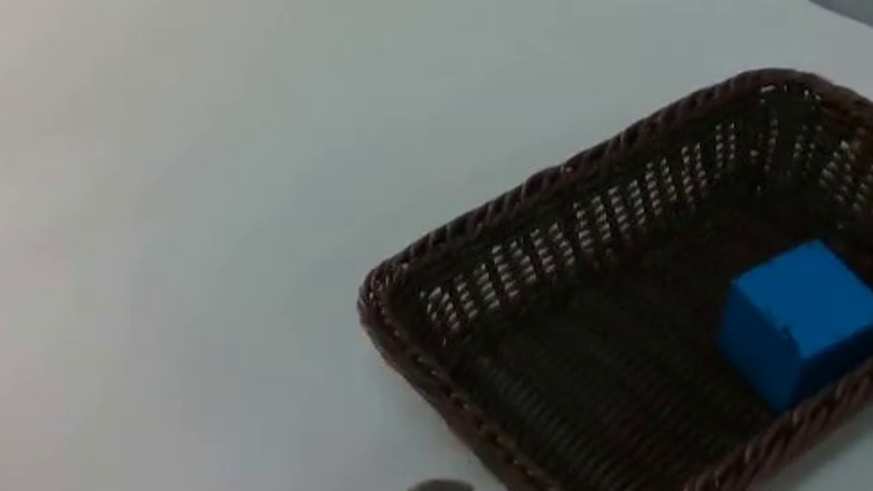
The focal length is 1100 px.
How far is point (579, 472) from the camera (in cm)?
49.6
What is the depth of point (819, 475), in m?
0.503
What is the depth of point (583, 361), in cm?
54.1
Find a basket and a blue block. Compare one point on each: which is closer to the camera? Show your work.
Basket: pixel (552, 318), depth ~ 56.2 cm
Blue block: pixel (805, 320), depth ~ 48.1 cm
Comparison: 48.1 < 56.2
Closer to the camera: blue block
